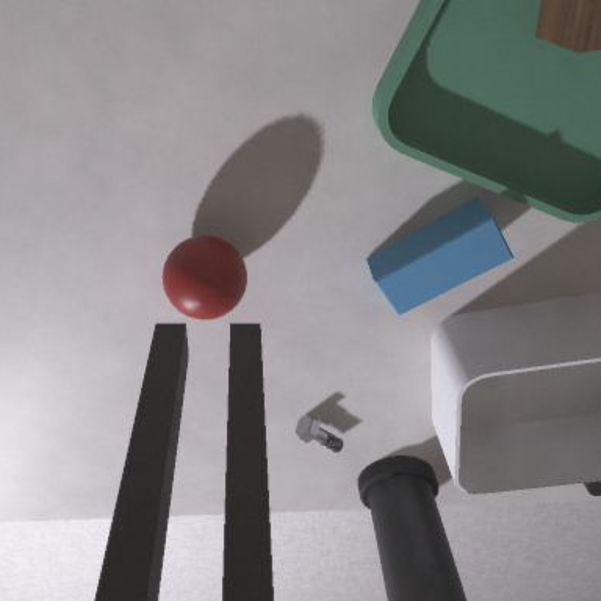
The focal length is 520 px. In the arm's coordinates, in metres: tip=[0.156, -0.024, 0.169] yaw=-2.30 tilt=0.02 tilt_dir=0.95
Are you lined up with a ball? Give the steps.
Ball: at (204, 277)
Where the gripper would land: (237, 97)
Error right in the picture ≈ -0.023 m
Error up in the picture ≈ -0.111 m
Picture right, in the arm's axes = (cos(yaw), sin(yaw)) = (cos(-2.30), sin(-2.30)) = (-0.666, -0.746)
Picture up, in the arm's axes = (-sin(yaw), cos(yaw)) = (0.746, -0.666)
Move = error right × picture right + error up × picture up = -0.023 × (-0.666, -0.746) + (-0.111) × (0.746, -0.666) = (-0.067, 0.091) m
Target = tip + move = (0.156, -0.024) + (-0.067, 0.091) = (0.089, 0.067) m
Distance to move = √((-0.067)² + 0.091²) = 0.113 m
Lined up (within 0.02 m)? 0.113 ≥ 0.02, so no
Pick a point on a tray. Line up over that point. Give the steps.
Tray: at (517, 108)
Where the gripper would land: (237, 97)
Error right in the picture ≈ 0.194 m
Error up in the picture ≈ -0.006 m
Picture right, in the arm's axes = (cos(yaw), sin(yaw)) = (cos(-2.30), sin(-2.30)) = (-0.666, -0.746)
Picture up, in the arm's axes = (-sin(yaw), cos(yaw)) = (0.746, -0.666)
Move = error right × picture right + error up × picture up = 0.194 × (-0.666, -0.746) + (-0.006) × (0.746, -0.666) = (-0.134, -0.141) m
Target = tip + move = (0.156, -0.024) + (-0.134, -0.141) = (0.022, -0.165) m
Distance to move = √((-0.134)² + (-0.141)²) = 0.195 m
Lined up to begin with (within 0.02 m)? 0.195 ≥ 0.02, so no
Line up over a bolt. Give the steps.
Bolt: at (313, 431)
Where the gripper would land: (237, 97)
Error right in the picture ≈ 0.075 m
Error up in the picture ≈ -0.322 m
Picture right, in the arm's axes = (cos(yaw), sin(yaw)) = (cos(-2.30), sin(-2.30)) = (-0.666, -0.746)
Picture up, in the arm's axes = (-sin(yaw), cos(yaw)) = (0.746, -0.666)
Move = error right × picture right + error up × picture up = 0.075 × (-0.666, -0.746) + (-0.322) × (0.746, -0.666) = (-0.290, 0.159) m
Target = tip + move = (0.156, -0.024) + (-0.290, 0.159) = (-0.134, 0.135) m
Distance to move = √((-0.290)² + 0.159²) = 0.331 m
Lined up to begin with (within 0.02 m)? 0.331 ≥ 0.02, so no
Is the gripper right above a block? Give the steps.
Block: at (439, 255)
Where the gripper would land: (237, 97)
Error right in the picture ≈ 0.152 m
Error up in the picture ≈ -0.104 m
Picture right, in the arm's axes = (cos(yaw), sin(yaw)) = (cos(-2.30), sin(-2.30)) = (-0.666, -0.746)
Picture up, in the arm's axes = (-sin(yaw), cos(yaw)) = (0.746, -0.666)
Move = error right × picture right + error up × picture up = 0.152 × (-0.666, -0.746) + (-0.104) × (0.746, -0.666) = (-0.179, -0.044) m
Target = tip + move = (0.156, -0.024) + (-0.179, -0.044) = (-0.023, -0.068) m
Distance to move = √((-0.179)² + (-0.044)²) = 0.184 m
Lined up (within 0.02 m)? 0.184 ≥ 0.02, so no
